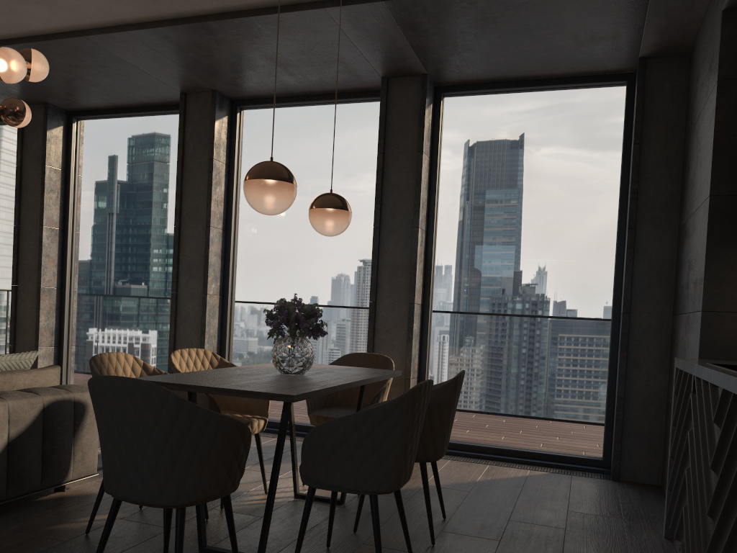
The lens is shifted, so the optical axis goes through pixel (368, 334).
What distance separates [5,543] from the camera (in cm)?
279

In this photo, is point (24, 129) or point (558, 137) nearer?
point (558, 137)

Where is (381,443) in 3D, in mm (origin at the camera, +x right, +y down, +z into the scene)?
(51, 417, 2444)

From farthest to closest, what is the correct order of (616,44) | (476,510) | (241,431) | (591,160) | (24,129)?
(24,129)
(591,160)
(616,44)
(476,510)
(241,431)

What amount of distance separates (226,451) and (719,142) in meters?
2.90

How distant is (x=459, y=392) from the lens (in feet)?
10.5

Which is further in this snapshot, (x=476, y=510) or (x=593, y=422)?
(x=593, y=422)

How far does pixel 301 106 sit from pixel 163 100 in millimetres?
1387

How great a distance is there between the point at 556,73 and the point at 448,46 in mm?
942

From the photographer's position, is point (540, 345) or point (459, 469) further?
point (540, 345)

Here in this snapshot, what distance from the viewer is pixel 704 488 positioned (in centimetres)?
236

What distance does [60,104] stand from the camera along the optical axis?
6279 mm

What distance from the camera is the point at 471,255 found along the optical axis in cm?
518

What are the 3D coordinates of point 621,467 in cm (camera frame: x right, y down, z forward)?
(182, 96, 457)

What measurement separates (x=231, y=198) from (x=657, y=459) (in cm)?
417

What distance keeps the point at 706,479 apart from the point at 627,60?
11.0ft

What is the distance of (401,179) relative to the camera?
5.09 metres

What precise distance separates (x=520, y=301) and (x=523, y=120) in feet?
4.69

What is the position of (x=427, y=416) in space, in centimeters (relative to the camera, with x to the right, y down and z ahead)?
(28, 39, 305)

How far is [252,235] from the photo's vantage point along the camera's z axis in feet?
19.2

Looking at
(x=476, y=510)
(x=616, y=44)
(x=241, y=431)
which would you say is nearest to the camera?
(x=241, y=431)

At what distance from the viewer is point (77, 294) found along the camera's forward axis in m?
6.51

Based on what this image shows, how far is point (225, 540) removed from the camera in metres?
2.97
